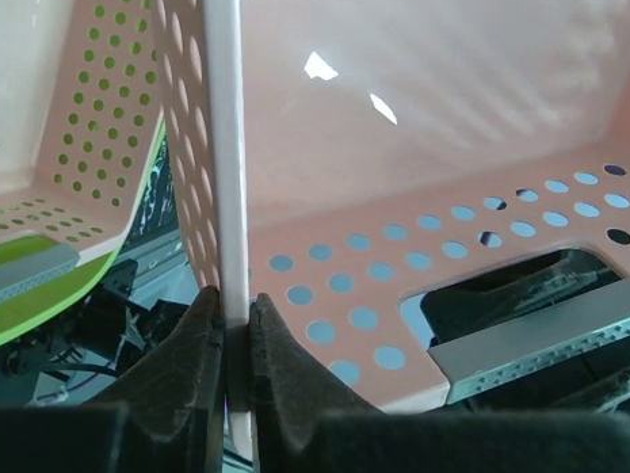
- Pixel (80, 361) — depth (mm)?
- Close to 578mm.
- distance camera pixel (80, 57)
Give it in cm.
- Pixel (80, 57) sits about 38.0cm away.
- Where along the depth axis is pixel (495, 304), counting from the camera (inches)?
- It's 7.7in away.
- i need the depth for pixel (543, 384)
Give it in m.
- Estimated at 0.202m.
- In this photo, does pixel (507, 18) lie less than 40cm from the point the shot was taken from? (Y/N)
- Y
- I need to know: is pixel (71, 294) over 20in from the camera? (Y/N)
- N
